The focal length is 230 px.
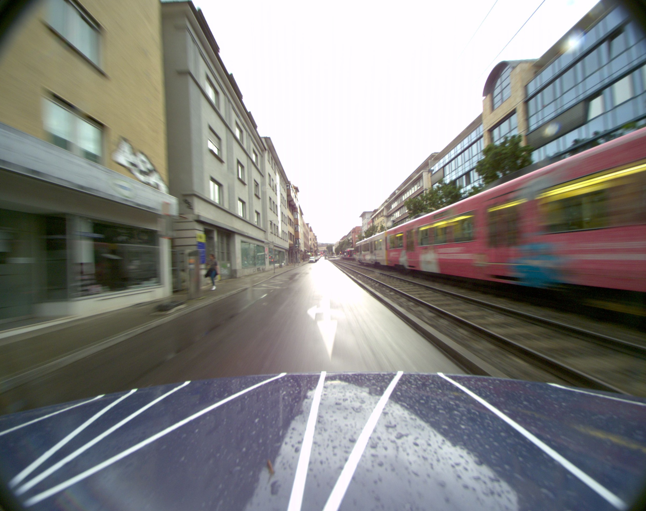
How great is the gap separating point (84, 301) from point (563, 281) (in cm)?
1159

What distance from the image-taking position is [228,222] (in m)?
15.1

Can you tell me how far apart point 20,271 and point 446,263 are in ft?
43.6

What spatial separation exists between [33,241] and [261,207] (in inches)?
740

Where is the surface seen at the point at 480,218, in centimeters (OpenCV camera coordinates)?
(746, -188, 1083)

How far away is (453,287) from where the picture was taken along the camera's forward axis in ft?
33.4

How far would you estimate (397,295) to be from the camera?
8.77m

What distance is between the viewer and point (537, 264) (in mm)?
5645

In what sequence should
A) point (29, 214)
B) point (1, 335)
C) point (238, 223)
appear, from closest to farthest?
point (1, 335)
point (29, 214)
point (238, 223)

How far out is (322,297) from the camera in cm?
897

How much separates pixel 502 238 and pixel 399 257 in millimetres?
9320

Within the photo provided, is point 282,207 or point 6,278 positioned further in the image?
point 282,207

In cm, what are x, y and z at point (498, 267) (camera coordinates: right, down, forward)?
(531, 28, 691)

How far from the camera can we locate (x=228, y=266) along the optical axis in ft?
50.0

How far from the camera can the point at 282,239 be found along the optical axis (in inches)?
1289

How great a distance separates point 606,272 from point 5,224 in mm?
13121

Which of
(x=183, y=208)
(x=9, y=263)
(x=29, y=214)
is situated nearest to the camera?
(x=29, y=214)

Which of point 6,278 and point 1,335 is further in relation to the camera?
point 6,278

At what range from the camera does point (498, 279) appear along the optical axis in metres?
6.97

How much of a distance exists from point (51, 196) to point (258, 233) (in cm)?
1656

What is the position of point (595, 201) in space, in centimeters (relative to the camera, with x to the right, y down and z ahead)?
(777, -161, 650)

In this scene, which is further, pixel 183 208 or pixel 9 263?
pixel 183 208

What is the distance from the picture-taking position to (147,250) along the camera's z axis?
837cm
